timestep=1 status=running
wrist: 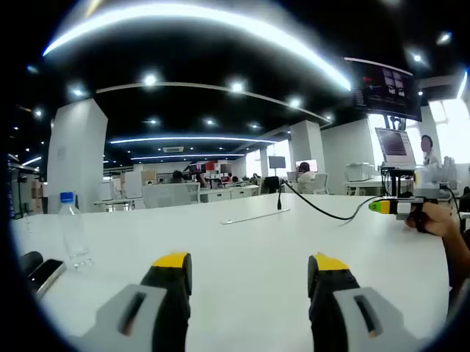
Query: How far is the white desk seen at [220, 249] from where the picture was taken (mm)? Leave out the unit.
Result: 302
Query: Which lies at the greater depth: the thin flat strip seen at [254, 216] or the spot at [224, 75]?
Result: spot at [224, 75]
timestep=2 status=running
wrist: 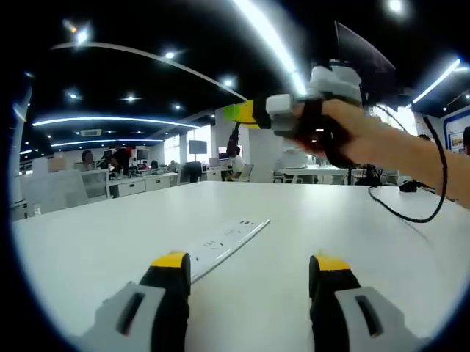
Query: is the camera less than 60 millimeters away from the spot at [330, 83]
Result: no
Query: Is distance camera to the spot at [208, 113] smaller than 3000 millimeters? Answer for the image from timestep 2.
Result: no
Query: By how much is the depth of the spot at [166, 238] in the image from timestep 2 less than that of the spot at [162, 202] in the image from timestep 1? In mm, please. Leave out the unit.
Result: 853
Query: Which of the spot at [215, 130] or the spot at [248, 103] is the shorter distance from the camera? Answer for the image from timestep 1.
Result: spot at [248, 103]
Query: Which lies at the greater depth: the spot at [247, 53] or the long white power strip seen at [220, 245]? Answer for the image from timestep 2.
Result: spot at [247, 53]
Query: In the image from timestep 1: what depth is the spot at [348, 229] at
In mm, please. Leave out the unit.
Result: 311
